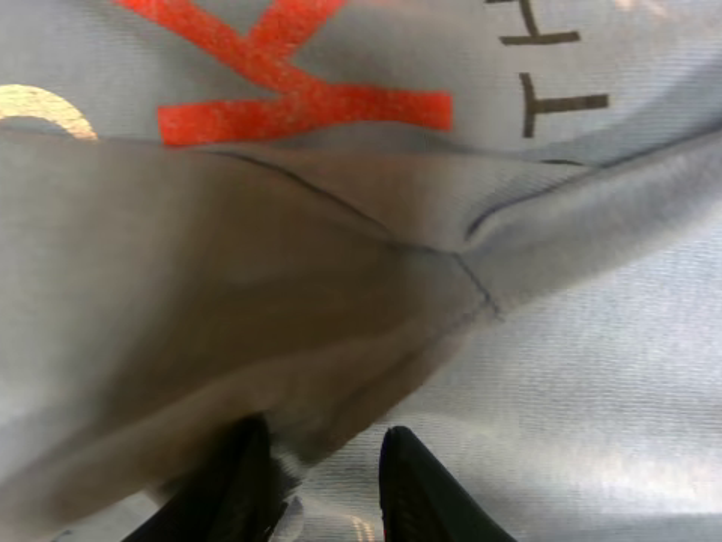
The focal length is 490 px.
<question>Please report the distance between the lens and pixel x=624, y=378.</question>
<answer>0.105 m</answer>
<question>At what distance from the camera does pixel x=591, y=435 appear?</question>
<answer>0.108 m</answer>
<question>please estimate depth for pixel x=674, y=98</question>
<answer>0.091 m</answer>
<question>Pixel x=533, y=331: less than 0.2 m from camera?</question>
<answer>yes</answer>
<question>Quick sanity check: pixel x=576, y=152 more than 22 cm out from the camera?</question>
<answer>no</answer>
